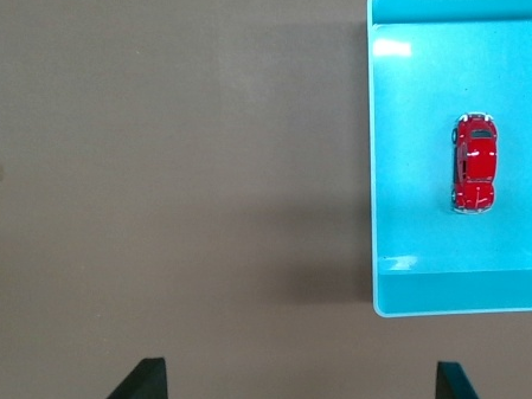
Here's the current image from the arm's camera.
**Would it be wrong to call the toy at pixel 473,136 the larger one compared with the light blue plastic box at pixel 529,53?**
yes

**Would someone be mistaken to describe the toy at pixel 473,136 as bigger than the light blue plastic box at pixel 529,53?**
yes

